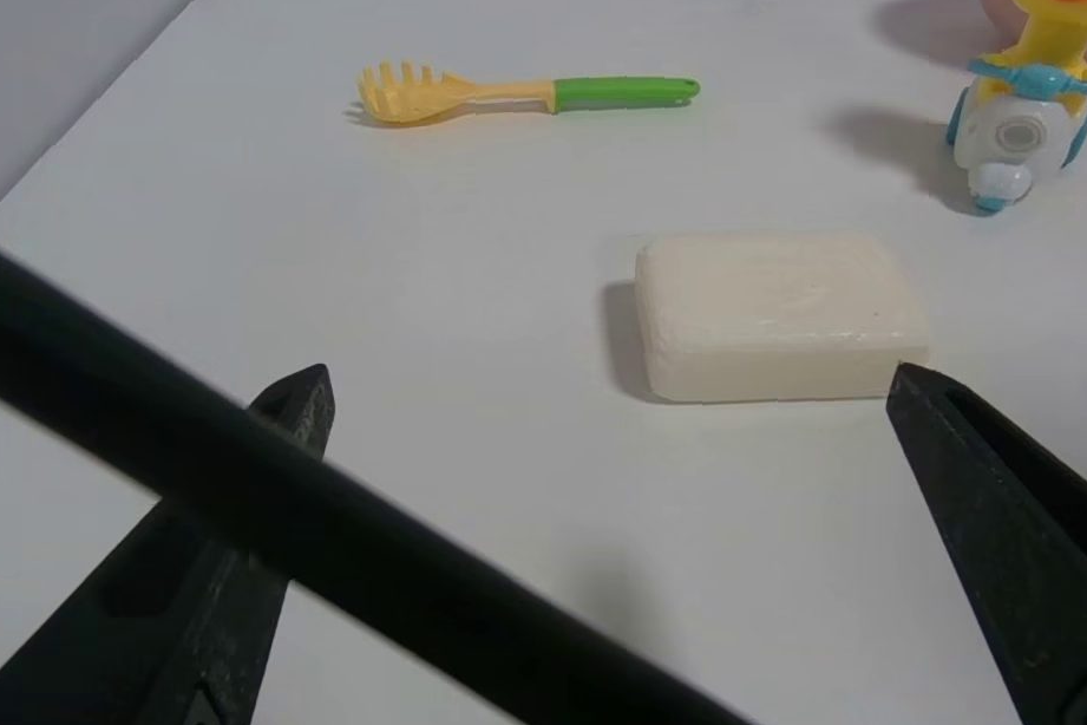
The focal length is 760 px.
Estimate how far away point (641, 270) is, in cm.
25.7
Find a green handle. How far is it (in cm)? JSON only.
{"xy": [642, 91], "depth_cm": 38.7}
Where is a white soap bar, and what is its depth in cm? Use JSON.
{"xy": [779, 315], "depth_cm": 23.3}
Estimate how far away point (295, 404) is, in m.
0.11
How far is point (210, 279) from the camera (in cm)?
29.4
